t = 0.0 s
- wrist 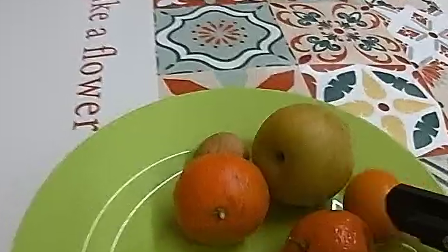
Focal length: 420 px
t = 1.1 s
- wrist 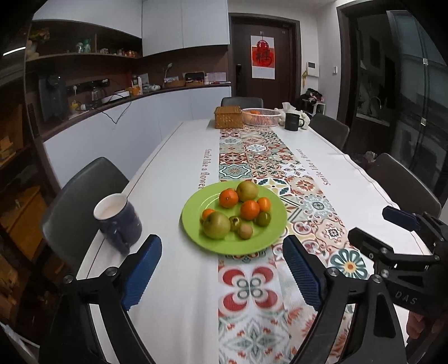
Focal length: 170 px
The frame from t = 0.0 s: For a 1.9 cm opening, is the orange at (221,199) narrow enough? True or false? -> false
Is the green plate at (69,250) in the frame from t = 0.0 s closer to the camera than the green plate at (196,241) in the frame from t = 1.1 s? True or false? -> true
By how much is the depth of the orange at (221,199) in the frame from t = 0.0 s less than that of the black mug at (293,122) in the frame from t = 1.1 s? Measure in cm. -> 69.3
